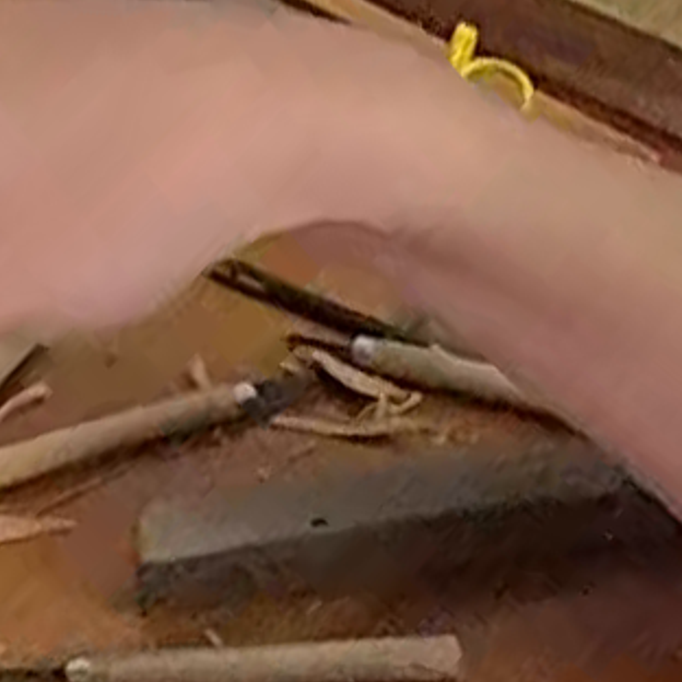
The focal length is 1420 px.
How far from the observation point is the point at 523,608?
0.39m

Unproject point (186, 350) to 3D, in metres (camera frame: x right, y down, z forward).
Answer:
(-0.050, 0.003, 0.464)

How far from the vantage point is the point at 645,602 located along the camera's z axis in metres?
0.39

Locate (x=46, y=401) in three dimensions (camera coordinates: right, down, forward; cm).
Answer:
(-9.2, 1.9, 44.8)

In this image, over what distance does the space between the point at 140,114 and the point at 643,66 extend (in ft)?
1.09

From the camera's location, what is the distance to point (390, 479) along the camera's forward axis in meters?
0.40

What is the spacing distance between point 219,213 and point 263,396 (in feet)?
0.62

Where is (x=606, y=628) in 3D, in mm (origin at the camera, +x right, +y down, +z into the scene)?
(73, 79, 385)

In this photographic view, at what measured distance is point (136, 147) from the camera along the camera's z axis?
0.26m

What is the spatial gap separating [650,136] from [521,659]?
0.26m

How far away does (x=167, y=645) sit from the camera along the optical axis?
38.4 centimetres

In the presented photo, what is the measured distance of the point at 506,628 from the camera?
1.257ft

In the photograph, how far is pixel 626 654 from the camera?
0.38m

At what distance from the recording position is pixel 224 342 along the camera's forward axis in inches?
18.31

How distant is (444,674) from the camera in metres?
0.38

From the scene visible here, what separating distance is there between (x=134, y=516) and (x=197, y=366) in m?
0.06
